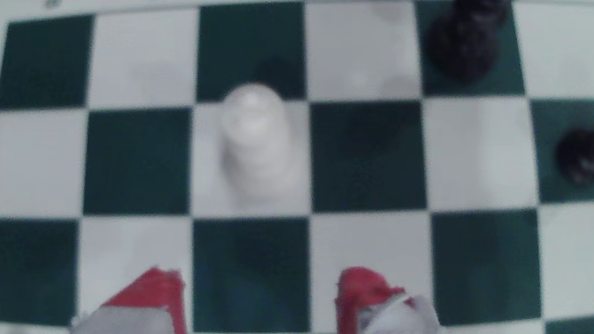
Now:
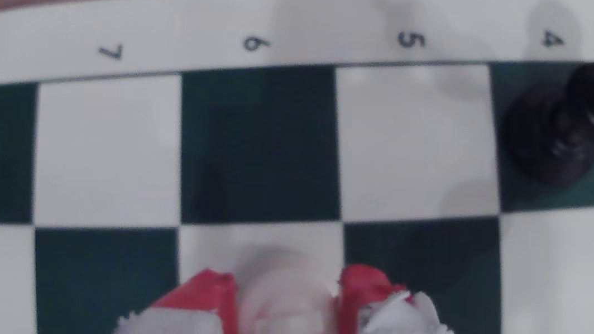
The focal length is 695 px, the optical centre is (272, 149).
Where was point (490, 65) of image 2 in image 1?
[414, 1]
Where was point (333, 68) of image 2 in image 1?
[303, 4]
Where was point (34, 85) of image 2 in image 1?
[92, 16]
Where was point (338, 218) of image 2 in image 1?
[304, 97]
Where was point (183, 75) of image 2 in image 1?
[201, 8]
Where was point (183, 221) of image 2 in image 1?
[198, 102]
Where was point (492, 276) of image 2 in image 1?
[418, 142]
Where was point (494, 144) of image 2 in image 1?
[417, 52]
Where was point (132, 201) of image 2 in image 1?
[162, 90]
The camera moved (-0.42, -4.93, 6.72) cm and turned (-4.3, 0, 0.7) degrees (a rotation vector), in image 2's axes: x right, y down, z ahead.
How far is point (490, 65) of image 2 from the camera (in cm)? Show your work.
In image 1: (414, 1)
Lens distortion: too large to triangulate
Depth by eye ~ 16.3 cm
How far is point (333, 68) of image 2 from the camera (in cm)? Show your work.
In image 1: (303, 4)
Lens distortion: small
Without the rotation = (303, 4) rotated by (4.3, 0, -0.7) degrees = (301, -52)
Disparity in y = -52 - 68 = -120 px
Pixels from centre = -52 - 149 = -201 px
Depth = (focal length * move down - pixels from centre * move ahead) / disparity = (695 * (-4.93) - (-201) * 6.72) / (-120) = (-3426.35 - (-1350.72)) / (-120) = -2075.63 / (-120) = 17.3 cm
